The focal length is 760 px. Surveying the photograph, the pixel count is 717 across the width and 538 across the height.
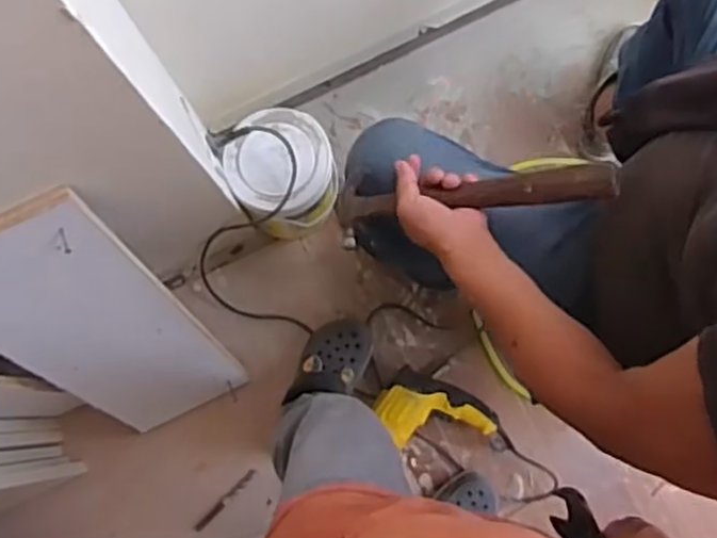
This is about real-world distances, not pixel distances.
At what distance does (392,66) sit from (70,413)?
85.2 cm

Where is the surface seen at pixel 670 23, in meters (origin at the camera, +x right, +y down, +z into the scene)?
(0.424, -0.333, 1.045)

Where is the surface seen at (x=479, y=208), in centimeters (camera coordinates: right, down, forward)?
(13.4, -6.7, 84.8)

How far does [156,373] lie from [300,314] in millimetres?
290

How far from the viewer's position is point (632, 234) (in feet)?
2.480

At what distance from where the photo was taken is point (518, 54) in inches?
55.53

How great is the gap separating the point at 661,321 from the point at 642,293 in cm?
3.4

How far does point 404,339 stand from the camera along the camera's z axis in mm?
1390

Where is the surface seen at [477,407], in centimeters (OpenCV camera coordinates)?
(20.8, 24.1, 133.7)

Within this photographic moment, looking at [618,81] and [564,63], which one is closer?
[618,81]

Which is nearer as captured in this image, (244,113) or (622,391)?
(622,391)

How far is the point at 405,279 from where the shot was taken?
1396 mm

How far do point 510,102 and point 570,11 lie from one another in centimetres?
19.9

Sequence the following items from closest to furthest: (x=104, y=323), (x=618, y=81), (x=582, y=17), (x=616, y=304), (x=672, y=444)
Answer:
(x=672, y=444)
(x=616, y=304)
(x=104, y=323)
(x=618, y=81)
(x=582, y=17)

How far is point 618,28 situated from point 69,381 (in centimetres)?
112.7

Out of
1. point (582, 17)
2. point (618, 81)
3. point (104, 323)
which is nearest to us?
point (104, 323)

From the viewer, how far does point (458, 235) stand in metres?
0.826

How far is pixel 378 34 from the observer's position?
127.0 centimetres

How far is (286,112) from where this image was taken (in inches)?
47.72

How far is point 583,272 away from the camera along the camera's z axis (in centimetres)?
87.9

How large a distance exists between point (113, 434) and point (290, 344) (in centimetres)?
35.9

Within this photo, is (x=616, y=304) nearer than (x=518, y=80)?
Yes

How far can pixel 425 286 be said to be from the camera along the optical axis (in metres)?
1.394
